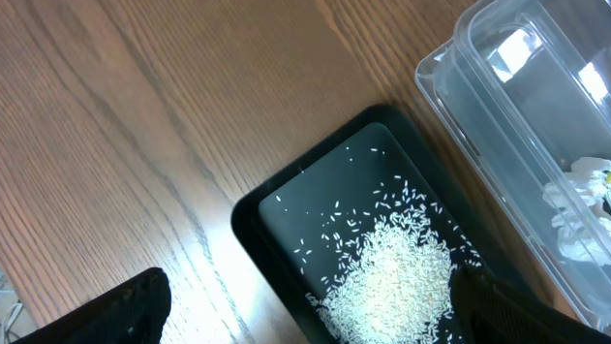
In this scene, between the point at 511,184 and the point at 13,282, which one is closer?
the point at 511,184

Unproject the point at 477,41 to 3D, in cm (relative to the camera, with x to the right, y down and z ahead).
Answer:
(16.2, -12.3, 29.3)

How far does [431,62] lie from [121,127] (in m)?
0.327

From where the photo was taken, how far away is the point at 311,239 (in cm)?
31.8

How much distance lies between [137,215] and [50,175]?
0.107 metres

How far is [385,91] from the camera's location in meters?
0.315

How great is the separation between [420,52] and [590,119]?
0.573ft

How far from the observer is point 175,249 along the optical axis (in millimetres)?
328

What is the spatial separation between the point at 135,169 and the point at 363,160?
239 mm

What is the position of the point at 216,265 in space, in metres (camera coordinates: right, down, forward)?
(-0.092, 0.096, 0.325)

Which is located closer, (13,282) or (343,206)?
(343,206)

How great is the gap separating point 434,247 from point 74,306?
0.383 metres

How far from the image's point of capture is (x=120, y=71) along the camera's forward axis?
13.19 inches

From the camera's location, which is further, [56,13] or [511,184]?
[56,13]

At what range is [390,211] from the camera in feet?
1.026

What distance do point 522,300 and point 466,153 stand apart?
26.9cm

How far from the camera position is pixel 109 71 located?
1.102 feet

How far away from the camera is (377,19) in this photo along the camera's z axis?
317 millimetres

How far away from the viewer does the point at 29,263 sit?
340 mm

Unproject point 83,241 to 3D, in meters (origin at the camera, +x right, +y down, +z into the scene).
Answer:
(-0.238, 0.075, 0.336)

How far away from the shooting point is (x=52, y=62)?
13.42 inches
